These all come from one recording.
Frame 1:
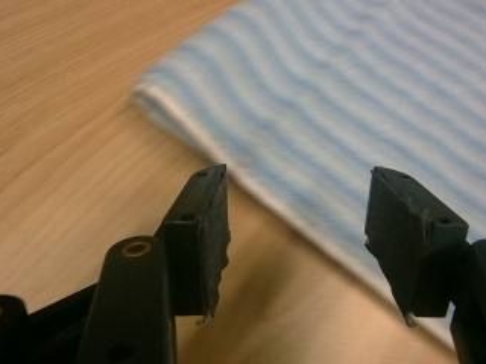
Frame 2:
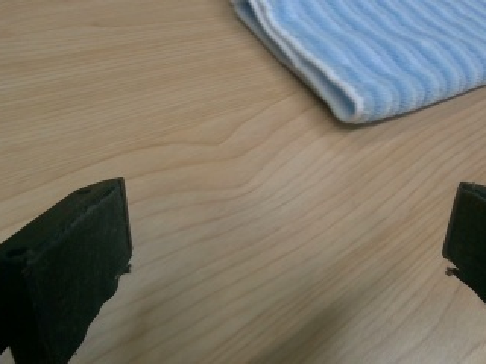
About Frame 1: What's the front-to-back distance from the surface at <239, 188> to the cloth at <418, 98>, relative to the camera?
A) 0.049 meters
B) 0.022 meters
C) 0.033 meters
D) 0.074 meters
C
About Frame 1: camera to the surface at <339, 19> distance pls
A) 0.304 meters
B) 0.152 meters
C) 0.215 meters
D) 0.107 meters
C
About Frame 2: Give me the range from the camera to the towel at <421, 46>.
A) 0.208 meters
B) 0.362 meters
A
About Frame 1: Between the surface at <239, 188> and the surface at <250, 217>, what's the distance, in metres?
0.015 meters
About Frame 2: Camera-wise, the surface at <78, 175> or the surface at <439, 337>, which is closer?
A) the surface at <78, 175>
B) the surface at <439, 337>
B
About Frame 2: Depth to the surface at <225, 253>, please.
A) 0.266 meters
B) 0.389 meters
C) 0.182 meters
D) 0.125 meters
D
